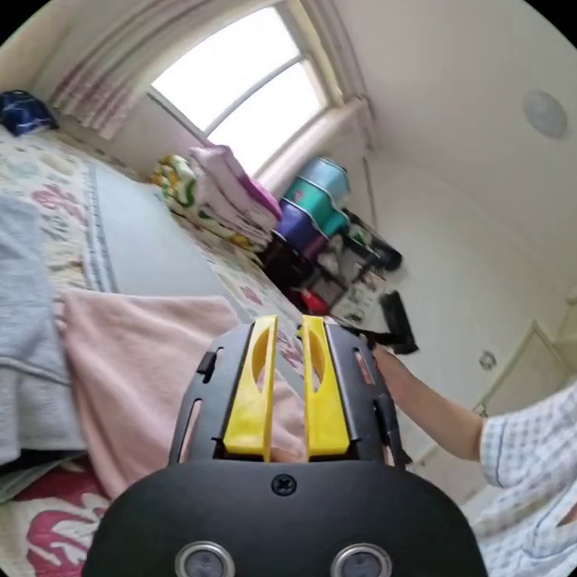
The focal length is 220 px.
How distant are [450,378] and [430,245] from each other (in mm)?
2237

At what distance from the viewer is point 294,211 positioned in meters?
3.069

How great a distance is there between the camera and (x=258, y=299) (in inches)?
60.02

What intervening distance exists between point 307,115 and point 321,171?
1.200 m

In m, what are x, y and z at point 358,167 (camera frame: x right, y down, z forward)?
(1.416, -2.501, 4.049)

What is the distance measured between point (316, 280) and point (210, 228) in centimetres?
234.2

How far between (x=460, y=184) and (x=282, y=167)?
10.781 feet

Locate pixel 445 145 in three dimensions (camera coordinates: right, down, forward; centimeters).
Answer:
(261.8, -251.9, 276.5)

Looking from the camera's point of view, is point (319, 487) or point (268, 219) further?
point (268, 219)

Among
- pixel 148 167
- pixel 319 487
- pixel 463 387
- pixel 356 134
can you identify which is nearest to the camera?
pixel 319 487

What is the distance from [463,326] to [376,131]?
3963 millimetres

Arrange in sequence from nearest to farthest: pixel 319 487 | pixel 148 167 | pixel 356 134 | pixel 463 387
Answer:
pixel 319 487 < pixel 148 167 < pixel 463 387 < pixel 356 134

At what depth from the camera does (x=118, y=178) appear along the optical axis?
4.160 feet

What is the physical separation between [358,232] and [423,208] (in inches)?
59.01

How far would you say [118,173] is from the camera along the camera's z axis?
140.6cm

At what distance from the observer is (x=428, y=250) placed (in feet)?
10.939

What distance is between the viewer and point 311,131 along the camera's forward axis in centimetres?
316.4

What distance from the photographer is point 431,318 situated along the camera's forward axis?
121.97 inches

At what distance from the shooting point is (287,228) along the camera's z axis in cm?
303.2

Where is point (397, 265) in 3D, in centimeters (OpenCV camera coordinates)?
(176.1, -41.0, 334.1)

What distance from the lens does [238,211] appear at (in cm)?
204.9

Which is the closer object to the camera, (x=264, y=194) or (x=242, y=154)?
(x=264, y=194)

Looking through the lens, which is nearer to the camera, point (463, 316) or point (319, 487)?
point (319, 487)
